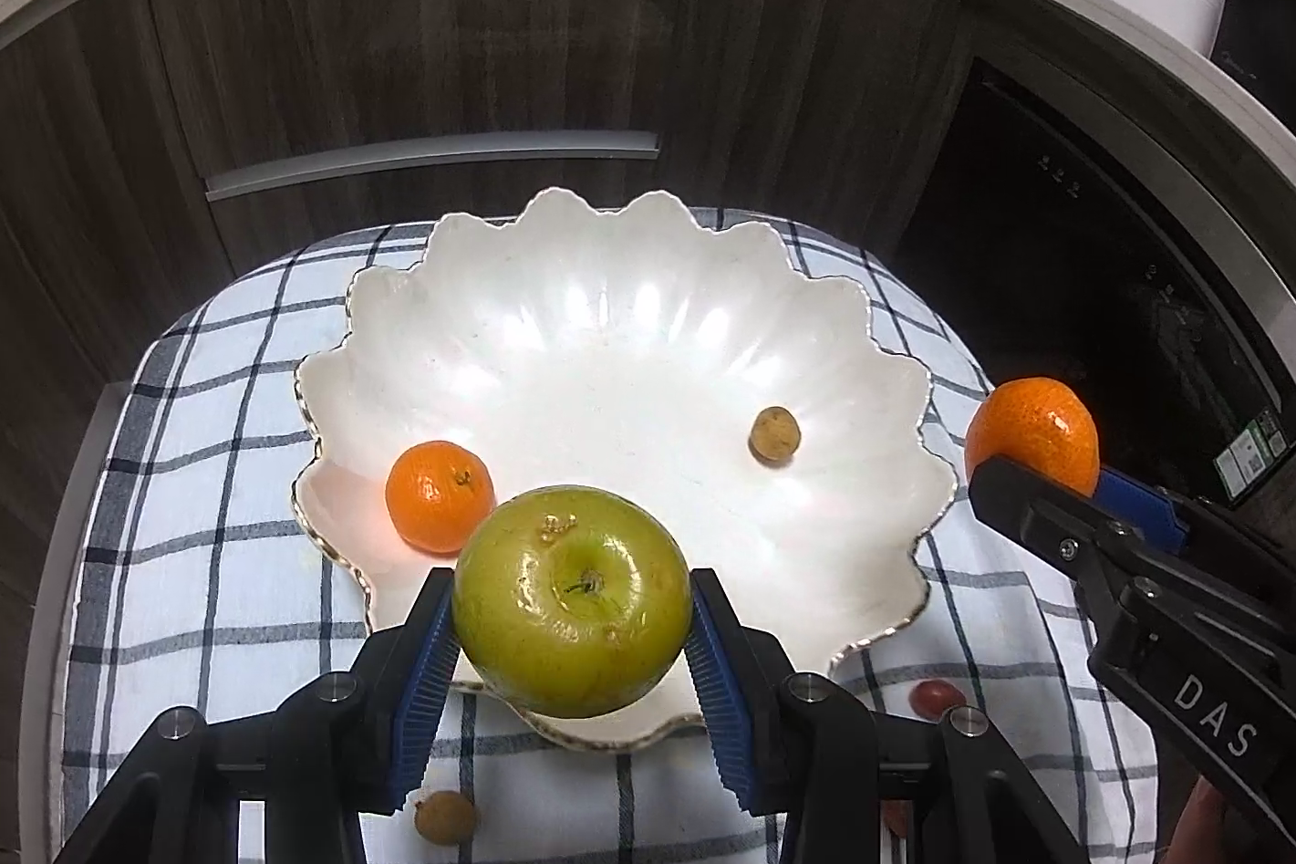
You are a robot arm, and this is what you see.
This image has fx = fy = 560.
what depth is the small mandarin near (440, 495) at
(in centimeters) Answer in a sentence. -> The camera is separated from the small mandarin near (440, 495) by 21.3 cm.
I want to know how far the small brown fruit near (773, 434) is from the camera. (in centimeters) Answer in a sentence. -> Measured from the camera, the small brown fruit near (773, 434) is 26.0 cm away.
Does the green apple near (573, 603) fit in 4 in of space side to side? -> Yes.
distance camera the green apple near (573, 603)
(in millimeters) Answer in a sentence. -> From the viewpoint of this photo, the green apple near (573, 603) is 93 mm away.
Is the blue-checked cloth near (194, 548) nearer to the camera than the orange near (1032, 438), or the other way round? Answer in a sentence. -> Of the orange near (1032, 438) and the blue-checked cloth near (194, 548), nearest the camera position is the orange.
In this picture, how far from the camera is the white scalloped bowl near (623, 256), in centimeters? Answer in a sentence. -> The estimated depth of the white scalloped bowl near (623, 256) from the camera is 31.2 cm.
